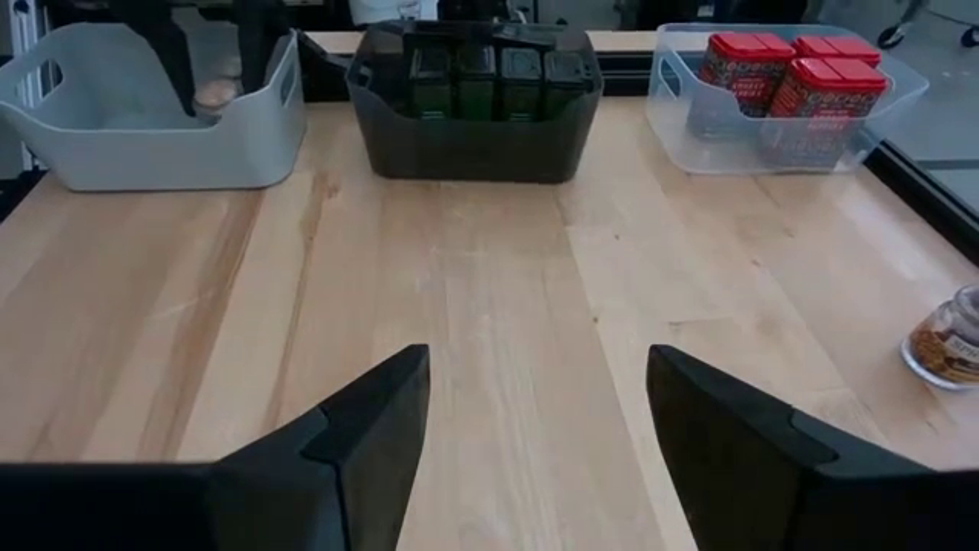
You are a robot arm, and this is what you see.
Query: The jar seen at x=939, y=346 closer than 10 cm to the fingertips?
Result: No.
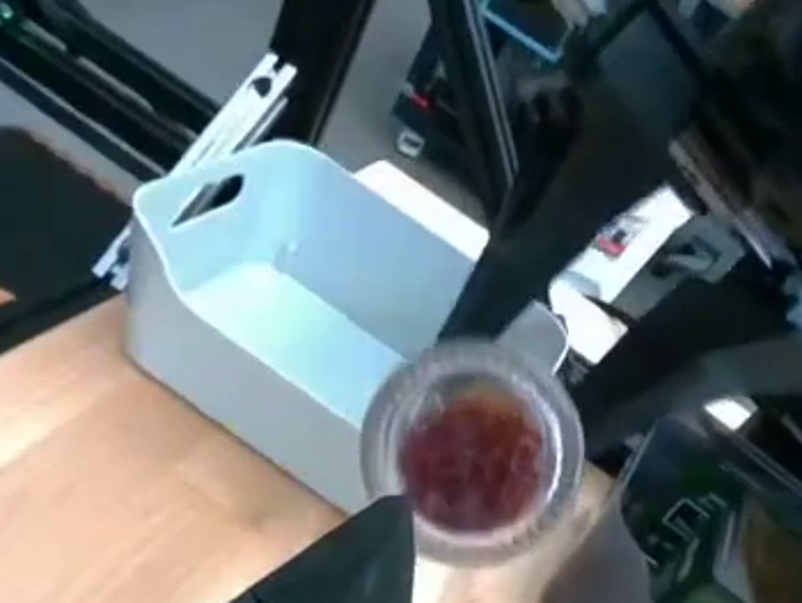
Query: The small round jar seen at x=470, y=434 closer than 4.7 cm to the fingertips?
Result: Yes.
